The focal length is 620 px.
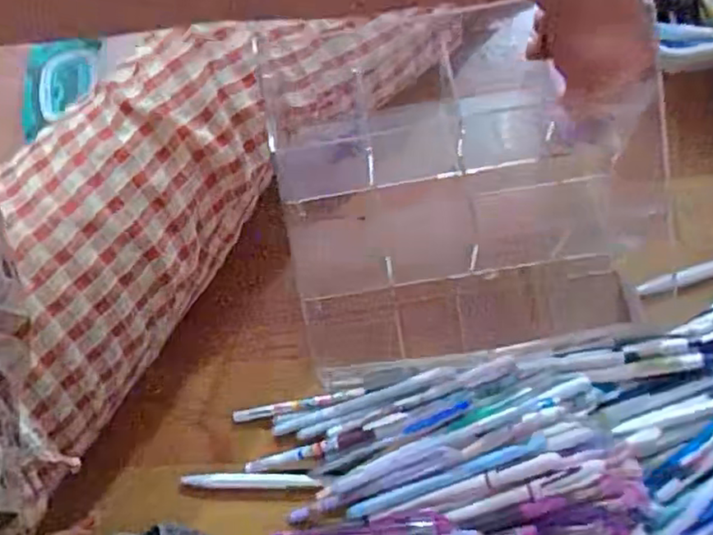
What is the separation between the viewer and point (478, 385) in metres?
0.45

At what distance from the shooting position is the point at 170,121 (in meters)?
0.45

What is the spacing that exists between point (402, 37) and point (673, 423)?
0.37 m

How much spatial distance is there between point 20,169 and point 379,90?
29.5 cm

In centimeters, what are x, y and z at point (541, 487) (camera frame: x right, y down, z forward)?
(12.0, 14.3, 40.1)

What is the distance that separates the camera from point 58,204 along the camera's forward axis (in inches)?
16.84

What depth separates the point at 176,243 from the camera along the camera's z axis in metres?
0.46

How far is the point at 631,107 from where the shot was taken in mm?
422

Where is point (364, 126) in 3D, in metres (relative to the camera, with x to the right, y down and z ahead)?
(0.006, -0.114, 0.498)

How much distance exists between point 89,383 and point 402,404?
22.9 cm

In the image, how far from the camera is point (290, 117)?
0.49m

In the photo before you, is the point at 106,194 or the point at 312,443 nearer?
the point at 106,194

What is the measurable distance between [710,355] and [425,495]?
0.752ft

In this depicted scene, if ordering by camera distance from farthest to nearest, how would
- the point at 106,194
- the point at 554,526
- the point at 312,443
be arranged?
the point at 312,443 → the point at 106,194 → the point at 554,526

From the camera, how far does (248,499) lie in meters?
0.49

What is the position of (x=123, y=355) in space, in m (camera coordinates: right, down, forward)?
(-0.175, 0.066, 0.461)

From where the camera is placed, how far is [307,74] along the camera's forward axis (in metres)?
0.49

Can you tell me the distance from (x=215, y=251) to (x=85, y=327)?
4.51 inches

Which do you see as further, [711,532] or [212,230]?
[212,230]

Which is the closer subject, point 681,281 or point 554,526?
point 554,526

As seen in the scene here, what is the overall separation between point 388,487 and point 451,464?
0.05 meters

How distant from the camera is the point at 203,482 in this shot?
19.08 inches

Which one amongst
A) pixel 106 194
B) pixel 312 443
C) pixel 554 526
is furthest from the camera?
pixel 312 443
